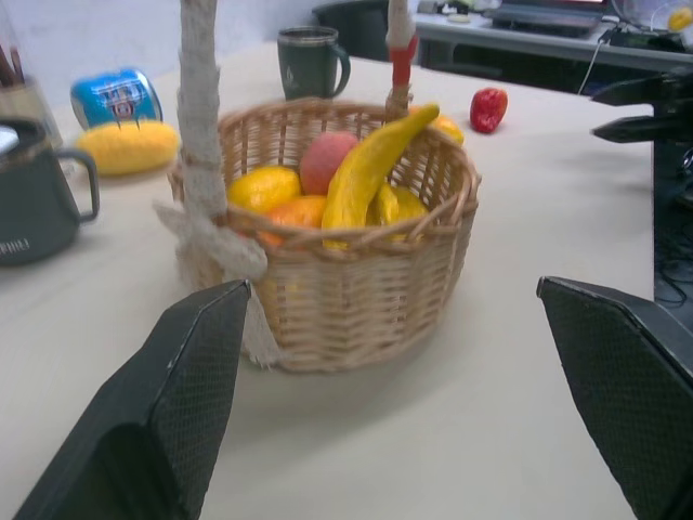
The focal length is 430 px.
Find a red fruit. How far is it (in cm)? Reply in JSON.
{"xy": [489, 103], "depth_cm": 56.4}
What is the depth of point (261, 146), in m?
0.34
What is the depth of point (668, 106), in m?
0.46
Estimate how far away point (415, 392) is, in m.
0.26
